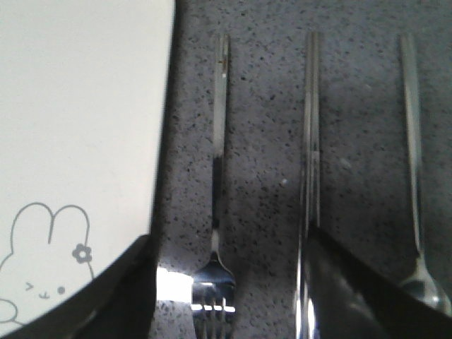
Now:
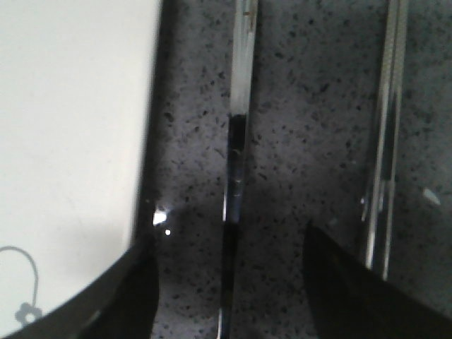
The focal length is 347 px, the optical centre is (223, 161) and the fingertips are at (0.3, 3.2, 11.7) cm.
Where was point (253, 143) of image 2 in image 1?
[230, 132]
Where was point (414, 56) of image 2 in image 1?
[326, 76]
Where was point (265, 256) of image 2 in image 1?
[241, 206]
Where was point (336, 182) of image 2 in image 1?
[284, 155]
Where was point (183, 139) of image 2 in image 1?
[185, 132]
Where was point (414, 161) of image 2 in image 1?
[332, 140]
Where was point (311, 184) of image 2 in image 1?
[268, 157]
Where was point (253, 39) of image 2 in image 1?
[226, 77]
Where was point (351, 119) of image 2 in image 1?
[290, 115]
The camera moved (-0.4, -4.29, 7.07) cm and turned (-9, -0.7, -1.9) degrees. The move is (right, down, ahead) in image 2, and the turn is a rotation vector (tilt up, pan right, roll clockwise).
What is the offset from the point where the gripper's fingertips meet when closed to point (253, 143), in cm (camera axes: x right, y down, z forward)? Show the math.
In image 1: (230, 132)
Lens distortion: small
Corrected for the turn = (230, 132) rotated by (9, 0.7, 1.9) degrees = (236, 76)
Parallax in y = 76 - 143 = -67 px
Pixels from centre = 76 - 161 = -85 px
Depth = (focal length · move down - pixels from centre · move ahead) / parallax = (347 · (-4.29) - (-85) · 7.07) / (-67) = (-1488.63 - (-600.95)) / (-67) = -887.68 / (-67) = 13.2 cm
Right of the camera = (x - centre x) · depth / focal length = (253 - 223) · 13.2 / 347 = 1.1 cm
Down from the camera = (y - centre y) · depth / focal length = (143 - 161) · 13.2 / 347 = -0.7 cm
Offset = (right, down, depth) - fingertips = (1.1, -0.7, 13.2) - (0.3, 3.2, 11.7) = (0.8, -3.9, 1.5) cm
Would closing now pinch that exact spot? no
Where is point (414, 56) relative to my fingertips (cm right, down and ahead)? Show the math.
In image 1: (326, 76)
Lens distortion: small
Corrected for the turn = (326, 76) rotated by (9, 0.7, 1.9) degrees = (340, 19)
Parallax in x = 340 - 414 = -74 px
Pixels from centre = 340 - 223 = 117 px
Depth = (focal length · move right - pixels from centre · move ahead) / parallax = (347 · (-0.4) - 117 · 7.07) / (-74) = (-138.8 - 827.19) / (-74) = -965.99 / (-74) = 13.1 cm
Right of the camera = (x - centre x) · depth / focal length = (414 - 223) · 13.1 / 347 = 7.2 cm
Down from the camera = (y - centre y) · depth / focal length = (56 - 161) · 13.1 / 347 = -4.0 cm
Offset = (right, down, depth) - fingertips = (7.2, -4.0, 13.1) - (0.3, 3.2, 11.7) = (6.9, -7.2, 1.4) cm
Would closing now pinch that exact spot? no
